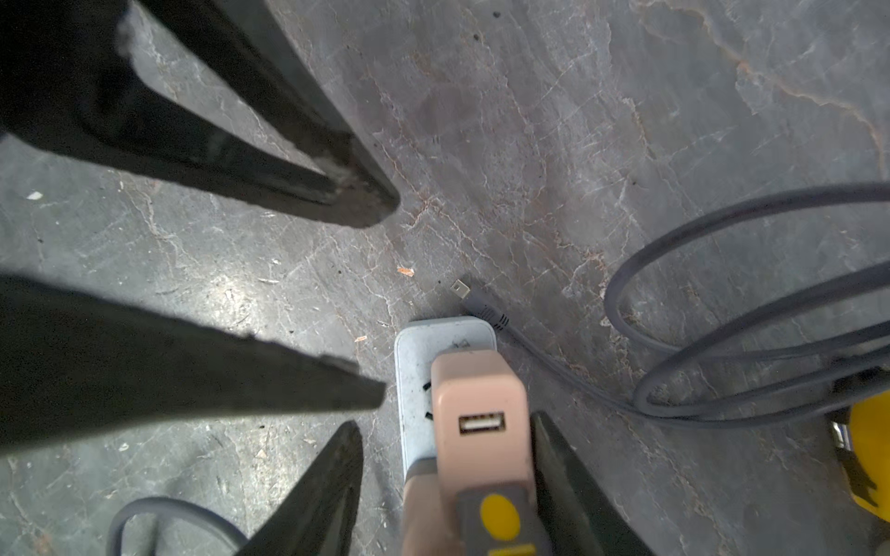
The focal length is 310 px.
distance camera to the pale power strip near (418,356) - 12.7 centimeters
EE-frame delta to the pink adapter near (476,385) - right by 1.0 centimeters, up by 2.2 centimeters, forward by 0.2 centimeters
the pale power strip near (418,356) L-R distance from jaws - left by 0.9 centimeters
distance from fingertips to the yellow button near (501,517) - 2.5 centimeters
